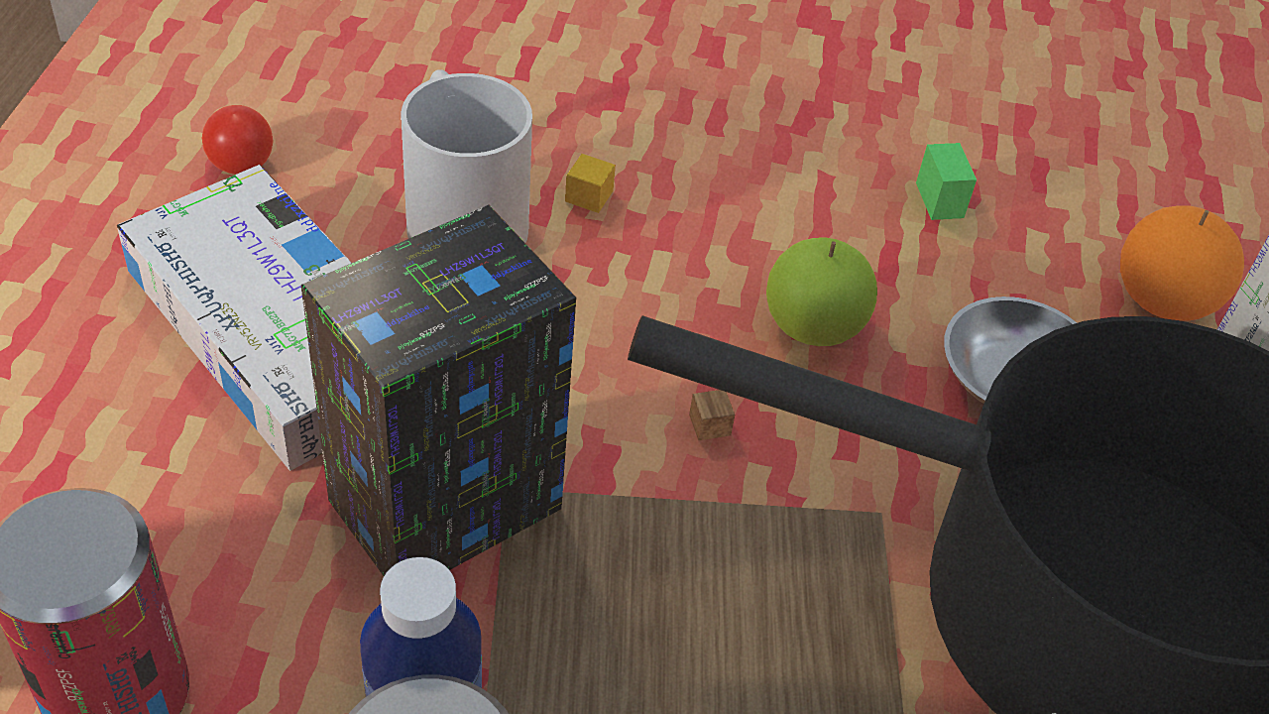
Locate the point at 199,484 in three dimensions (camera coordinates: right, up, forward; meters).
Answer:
(-0.228, -0.067, 0.777)

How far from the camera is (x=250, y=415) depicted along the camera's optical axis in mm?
799

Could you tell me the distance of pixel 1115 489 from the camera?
2.683ft

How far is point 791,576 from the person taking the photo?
76.7 centimetres

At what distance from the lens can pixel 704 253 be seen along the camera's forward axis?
0.922m

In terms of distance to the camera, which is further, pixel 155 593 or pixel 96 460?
pixel 96 460

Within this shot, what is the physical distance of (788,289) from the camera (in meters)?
0.843

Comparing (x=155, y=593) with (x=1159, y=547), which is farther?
(x=1159, y=547)

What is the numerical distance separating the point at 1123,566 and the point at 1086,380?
0.101 metres

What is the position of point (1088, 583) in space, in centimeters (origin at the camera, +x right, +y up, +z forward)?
(23.7, -11.8, 77.5)

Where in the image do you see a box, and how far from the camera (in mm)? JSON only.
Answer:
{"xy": [442, 390], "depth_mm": 646}

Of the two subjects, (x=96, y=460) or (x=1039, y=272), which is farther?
(x=1039, y=272)

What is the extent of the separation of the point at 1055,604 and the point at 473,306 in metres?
0.285

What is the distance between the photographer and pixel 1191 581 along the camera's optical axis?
781 millimetres

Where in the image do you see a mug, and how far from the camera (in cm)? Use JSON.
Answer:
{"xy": [466, 128], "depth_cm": 90.4}

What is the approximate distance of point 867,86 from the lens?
1047mm

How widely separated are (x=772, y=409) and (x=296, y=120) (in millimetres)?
377

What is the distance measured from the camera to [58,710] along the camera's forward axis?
641 mm

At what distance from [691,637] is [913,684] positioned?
0.112 m
